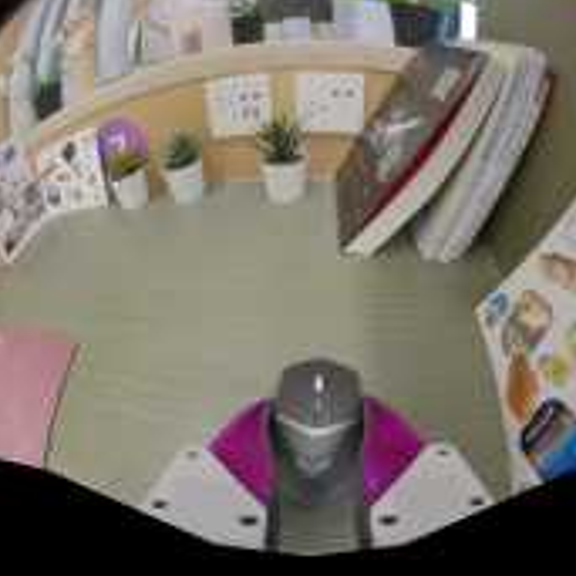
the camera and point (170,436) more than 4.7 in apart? Yes.
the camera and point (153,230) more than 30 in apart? No.
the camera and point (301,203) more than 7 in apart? Yes.
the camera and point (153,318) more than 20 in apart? No.
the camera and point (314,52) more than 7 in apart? Yes.
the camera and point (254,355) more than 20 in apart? No.
